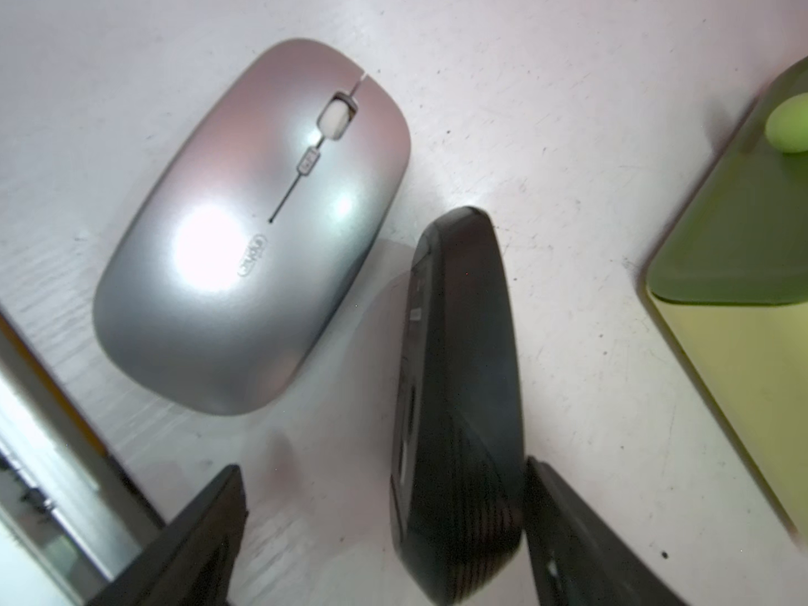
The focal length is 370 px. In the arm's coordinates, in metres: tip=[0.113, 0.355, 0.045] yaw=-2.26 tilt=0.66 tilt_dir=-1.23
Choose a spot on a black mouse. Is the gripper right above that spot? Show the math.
Black mouse: at (458, 400)
Going straight down, the gripper lands at: (393, 485)
Error right in the image ≈ 0.006 m
Error up in the image ≈ 0.024 m
Image right, in the arm's axes = (cos(yaw), sin(yaw)) = (cos(-2.26), sin(-2.26)) = (-0.636, -0.772)
Image up, in the arm's axes = (-sin(yaw), cos(yaw)) = (0.772, -0.636)
Move = error right × image right + error up × image up = 0.006 × (-0.636, -0.772) + 0.024 × (0.772, -0.636) = (0.015, -0.020) m
New position = tip + move = (0.113, 0.355) + (0.015, -0.020) = (0.128, 0.335) m
Length of the move = √(0.015² + (-0.020)²) = 0.025 m
Lined up (within 0.02 m)? 0.025 ≥ 0.02, so no
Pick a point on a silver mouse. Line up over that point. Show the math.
Silver mouse: at (255, 228)
Going straight down, the gripper lands at: (393, 485)
Error right in the image ≈ -0.035 m
Error up in the image ≈ 0.061 m
Image right, in the arm's axes = (cos(yaw), sin(yaw)) = (cos(-2.26), sin(-2.26)) = (-0.636, -0.772)
Image up, in the arm's axes = (-sin(yaw), cos(yaw)) = (0.772, -0.636)
Move = error right × image right + error up × image up = -0.035 × (-0.636, -0.772) + 0.061 × (0.772, -0.636) = (0.069, -0.012) m
New position = tip + move = (0.113, 0.355) + (0.069, -0.012) = (0.182, 0.343) m
Length of the move = √(0.069² + (-0.012)²) = 0.070 m
Lined up before the move (within 0.02 m)? 0.070 ≥ 0.02, so no
